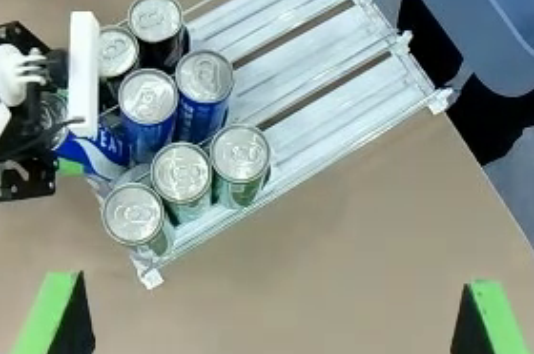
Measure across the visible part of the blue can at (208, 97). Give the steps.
Actual size ≈ 4.1 cm
Edges: (180, 97), (227, 97)
Size in the image = 227 − 180 = 47 px
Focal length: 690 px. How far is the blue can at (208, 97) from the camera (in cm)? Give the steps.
Distance = focal length × actual size / size in the image = 690 × 4.1 / 47 = 60.2 cm
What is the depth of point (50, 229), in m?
0.685
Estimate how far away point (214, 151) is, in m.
0.579
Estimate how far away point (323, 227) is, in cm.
70.3
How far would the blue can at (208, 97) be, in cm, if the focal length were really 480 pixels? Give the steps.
Distance = focal length × actual size / size in the image = 480 × 4.1 / 47 = 41.9 cm
